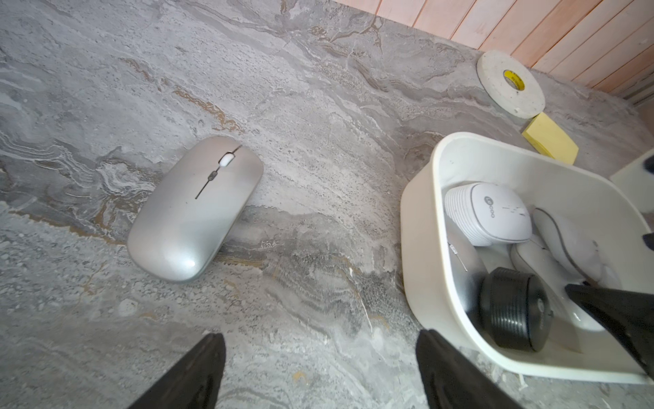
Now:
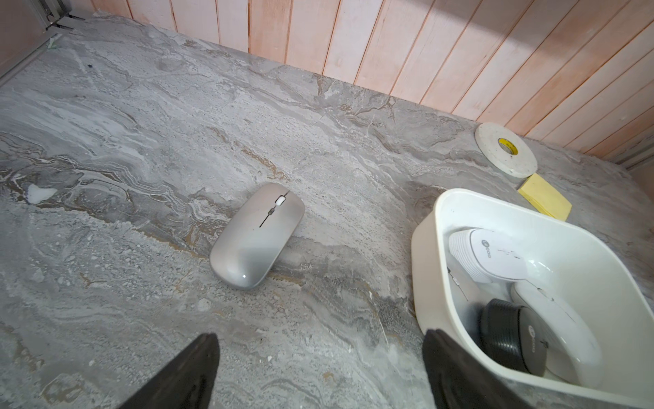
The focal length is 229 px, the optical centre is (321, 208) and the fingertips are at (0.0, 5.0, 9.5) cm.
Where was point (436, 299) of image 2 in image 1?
[431, 276]
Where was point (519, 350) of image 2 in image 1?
[525, 329]
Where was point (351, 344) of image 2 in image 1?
[326, 334]
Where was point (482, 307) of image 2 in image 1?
[483, 277]
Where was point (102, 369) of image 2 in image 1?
out of view
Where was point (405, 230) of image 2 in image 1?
[393, 188]
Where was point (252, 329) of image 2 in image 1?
[197, 332]
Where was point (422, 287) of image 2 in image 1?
[414, 260]
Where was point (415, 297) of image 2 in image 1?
[404, 271]
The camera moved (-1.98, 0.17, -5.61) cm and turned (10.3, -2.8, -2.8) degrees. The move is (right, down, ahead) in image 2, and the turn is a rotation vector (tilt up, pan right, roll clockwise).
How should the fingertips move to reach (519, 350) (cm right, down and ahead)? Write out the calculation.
In image 1: (525, 329)
Lens distortion: small
With the camera's turn undone = (525, 329) rotated by (-10.3, 2.8, 2.8) degrees = (567, 409)
Shift in y = 409 - 350 = 59 px
Pixels from centre = 409 - 208 = 201 px
Depth = (focal length · move down - pixels from centre · move ahead) / shift = (229 · 0.17 - 201 · (-5.61)) / 59 = (38.93 - (-1127.61)) / 59 = 1166.54 / 59 = 19.8 cm
Right of the camera ≈ 17.2 cm
Down from the camera ≈ 11.5 cm
From the fingertips = (right, down, depth) - fingertips = (17.2, 11.5, 19.8) - (0.0, 5.0, 9.5) = (17.2, 6.5, 10.3) cm
Would the fingertips close on that exact spot? no
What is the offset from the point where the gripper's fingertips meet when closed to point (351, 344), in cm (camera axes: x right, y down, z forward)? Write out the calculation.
In image 1: (326, 334)
Lens distortion: small
With the camera's turn undone = (326, 334) rotated by (-10.3, 2.8, 2.8) degrees = (331, 395)
Shift in y = 395 - 344 = 51 px
Pixels from centre = 395 - 208 = 187 px
Depth = (focal length · move down - pixels from centre · move ahead) / shift = (229 · 0.17 - 187 · (-5.61)) / 51 = (38.93 - (-1049.07)) / 51 = 1088 / 51 = 21.3 cm
Right of the camera ≈ 2.8 cm
Down from the camera ≈ 11.7 cm
From the fingertips = (right, down, depth) - fingertips = (2.8, 11.7, 21.3) - (0.0, 5.0, 9.5) = (2.8, 6.7, 11.8) cm
Would the fingertips close on that exact spot? no
